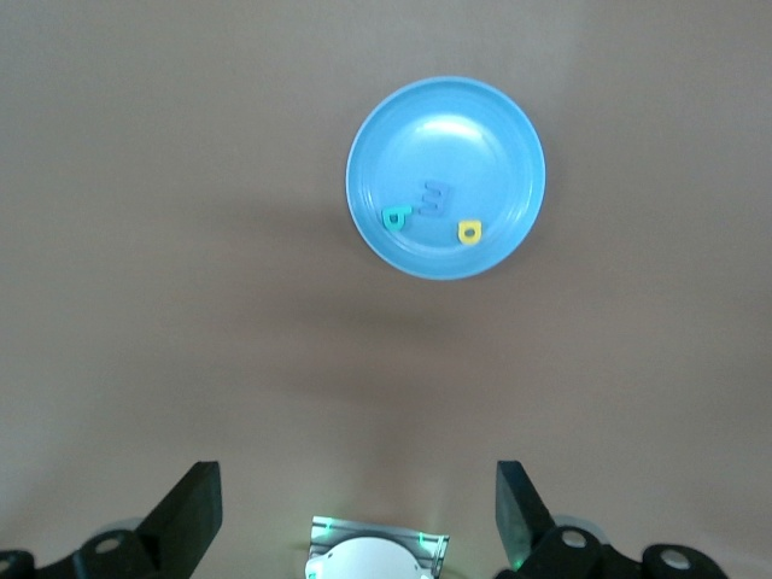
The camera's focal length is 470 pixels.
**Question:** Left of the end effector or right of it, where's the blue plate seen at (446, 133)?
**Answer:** right

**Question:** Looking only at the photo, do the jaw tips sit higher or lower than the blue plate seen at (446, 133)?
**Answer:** lower

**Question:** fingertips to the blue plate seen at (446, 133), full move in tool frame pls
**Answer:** right: 6.7 cm, then up: 19.6 cm, then forward: 31.9 cm

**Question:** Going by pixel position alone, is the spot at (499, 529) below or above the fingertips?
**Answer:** below

